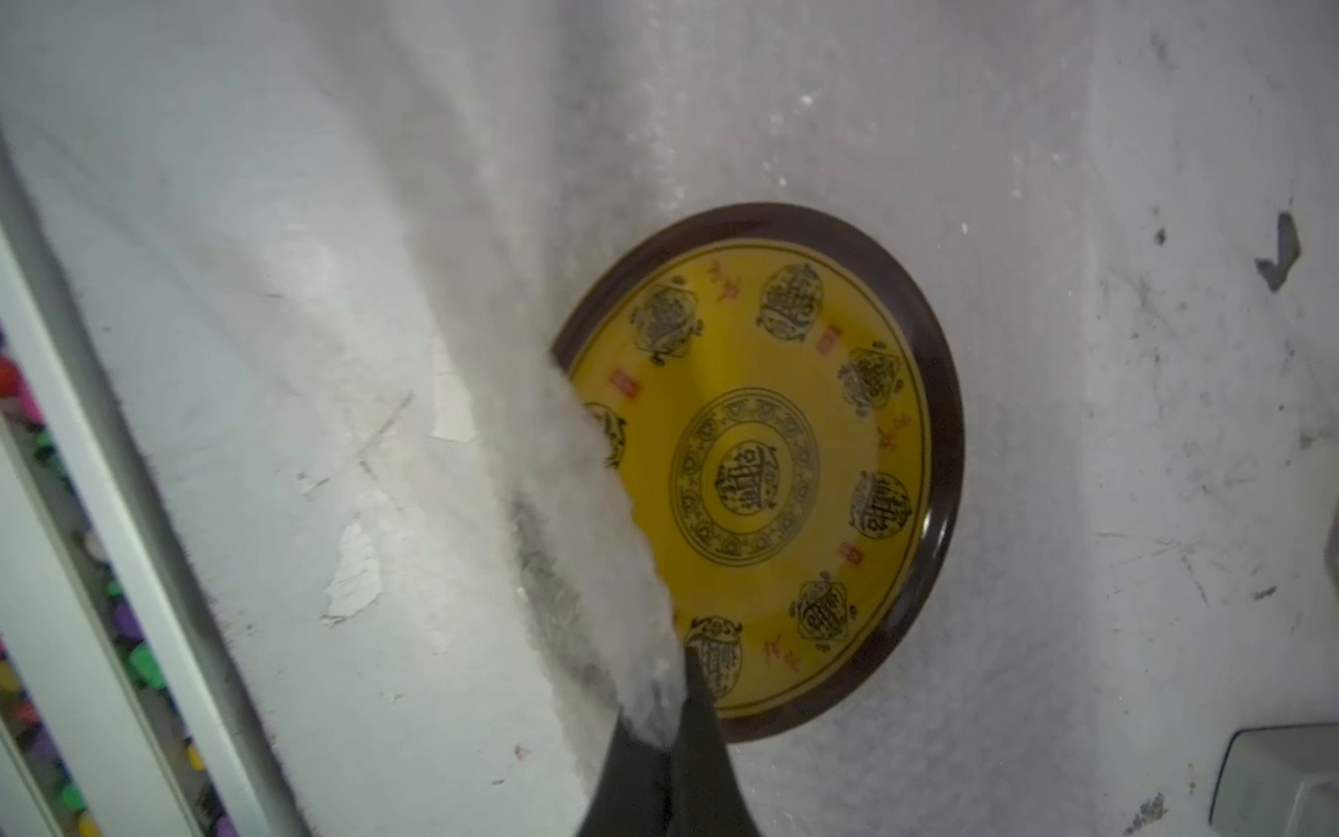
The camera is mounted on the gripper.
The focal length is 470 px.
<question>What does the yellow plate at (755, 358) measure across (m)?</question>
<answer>0.125</answer>
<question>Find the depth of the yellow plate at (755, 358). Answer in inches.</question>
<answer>6.2</answer>
